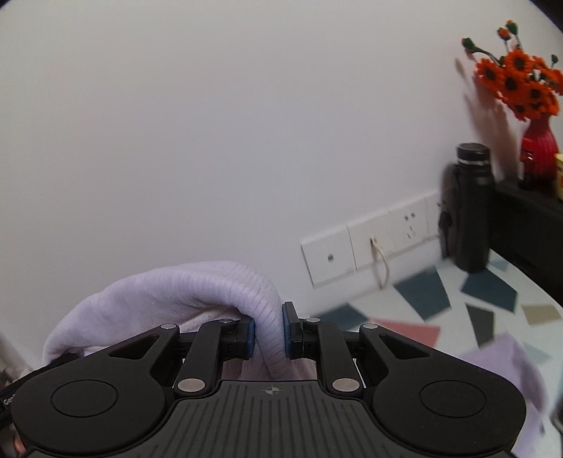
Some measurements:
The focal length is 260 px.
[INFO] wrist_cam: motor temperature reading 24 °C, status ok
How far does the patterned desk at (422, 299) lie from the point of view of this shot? 43 centimetres
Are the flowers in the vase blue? No, the flowers are orange-red.
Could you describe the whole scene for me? A black gripper in the foreground is at a pale lilac cloth that drapes over it, above a surface patterned with coloured geometric shapes. Behind it is a plain pale wall with a row of white socket plates and a tall black bottle. At the upper right, orange-red flowers stand in a red vase on a dark surface.
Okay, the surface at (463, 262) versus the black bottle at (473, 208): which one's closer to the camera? The black bottle at (473, 208)
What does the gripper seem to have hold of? A pale lilac piece of fabric
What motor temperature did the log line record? 24 °C
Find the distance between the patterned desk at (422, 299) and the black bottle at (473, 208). 20 centimetres
